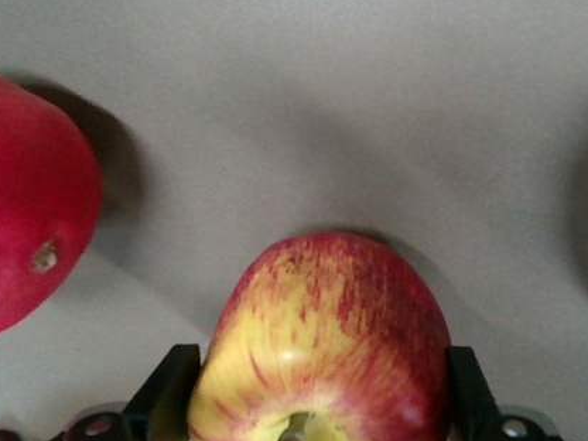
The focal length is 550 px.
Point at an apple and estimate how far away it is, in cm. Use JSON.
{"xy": [318, 407], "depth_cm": 12.5}
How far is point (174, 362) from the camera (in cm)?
14.3
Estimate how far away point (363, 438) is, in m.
0.13
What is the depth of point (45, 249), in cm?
14.2
